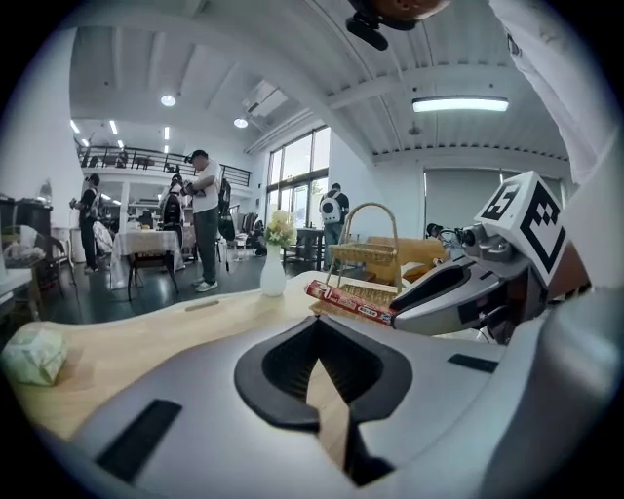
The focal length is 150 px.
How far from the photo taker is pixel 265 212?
584.3 cm

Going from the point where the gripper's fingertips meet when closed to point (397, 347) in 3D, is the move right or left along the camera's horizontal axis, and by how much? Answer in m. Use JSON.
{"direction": "right", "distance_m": 0.032}

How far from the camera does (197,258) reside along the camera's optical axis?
2.627 m

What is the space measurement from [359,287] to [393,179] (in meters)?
3.242

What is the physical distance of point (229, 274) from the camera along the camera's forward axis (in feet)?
6.934

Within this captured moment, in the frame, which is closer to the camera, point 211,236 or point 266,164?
point 211,236

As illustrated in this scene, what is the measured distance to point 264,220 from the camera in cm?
583.4

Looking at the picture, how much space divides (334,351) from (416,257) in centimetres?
318.4

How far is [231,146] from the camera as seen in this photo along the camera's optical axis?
4958 mm

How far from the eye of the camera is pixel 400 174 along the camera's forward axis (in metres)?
2.766

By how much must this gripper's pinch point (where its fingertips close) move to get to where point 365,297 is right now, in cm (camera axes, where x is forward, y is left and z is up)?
(38.6, -17.6, -13.3)

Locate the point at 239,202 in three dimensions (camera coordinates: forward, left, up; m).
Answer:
(6.249, 3.443, 2.031)

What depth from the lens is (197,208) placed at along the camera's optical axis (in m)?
1.306

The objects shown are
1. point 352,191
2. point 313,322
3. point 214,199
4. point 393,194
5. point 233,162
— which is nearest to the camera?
point 313,322

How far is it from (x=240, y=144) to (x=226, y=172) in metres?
1.400

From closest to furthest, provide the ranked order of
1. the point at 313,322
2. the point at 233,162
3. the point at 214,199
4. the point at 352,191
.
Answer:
the point at 313,322 → the point at 214,199 → the point at 352,191 → the point at 233,162

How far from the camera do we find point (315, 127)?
13.872 feet

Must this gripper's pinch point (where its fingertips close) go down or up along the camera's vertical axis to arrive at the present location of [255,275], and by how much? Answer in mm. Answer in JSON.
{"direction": "down", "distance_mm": 412}

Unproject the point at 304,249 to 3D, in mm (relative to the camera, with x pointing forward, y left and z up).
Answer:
(2862, 178, -78)

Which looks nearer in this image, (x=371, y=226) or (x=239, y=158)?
(x=371, y=226)

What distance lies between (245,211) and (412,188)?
637.7 centimetres

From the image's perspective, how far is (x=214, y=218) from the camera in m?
1.429

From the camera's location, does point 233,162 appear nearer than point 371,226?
No

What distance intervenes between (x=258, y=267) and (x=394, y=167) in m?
3.599

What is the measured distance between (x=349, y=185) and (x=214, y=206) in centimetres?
305.4

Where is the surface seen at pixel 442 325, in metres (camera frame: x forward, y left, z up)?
(0.088, -0.104, -0.064)

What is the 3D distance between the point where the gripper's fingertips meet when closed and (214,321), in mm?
398
